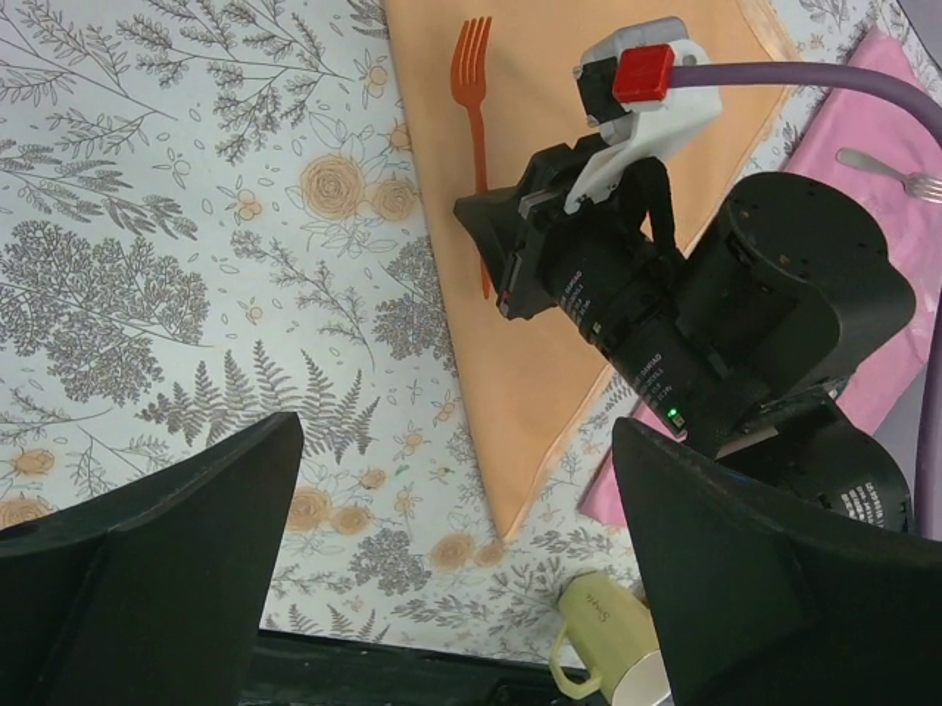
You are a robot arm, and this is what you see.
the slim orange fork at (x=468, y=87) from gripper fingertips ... 269 mm
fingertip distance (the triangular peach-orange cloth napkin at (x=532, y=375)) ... 326 mm
